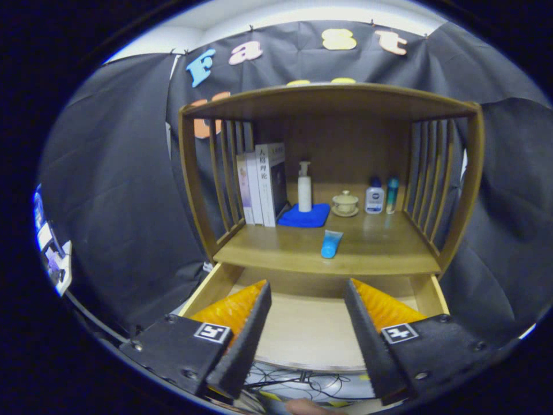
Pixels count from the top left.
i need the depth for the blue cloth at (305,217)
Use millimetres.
Roughly 569 millimetres.

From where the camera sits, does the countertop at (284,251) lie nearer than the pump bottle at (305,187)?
Yes.

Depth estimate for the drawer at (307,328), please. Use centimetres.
Roughly 31.6 centimetres.

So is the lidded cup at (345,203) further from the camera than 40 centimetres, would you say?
Yes.

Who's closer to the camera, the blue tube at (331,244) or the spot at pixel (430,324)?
The spot at pixel (430,324).

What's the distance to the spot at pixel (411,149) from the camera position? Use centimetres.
Roughly 43.6 centimetres.

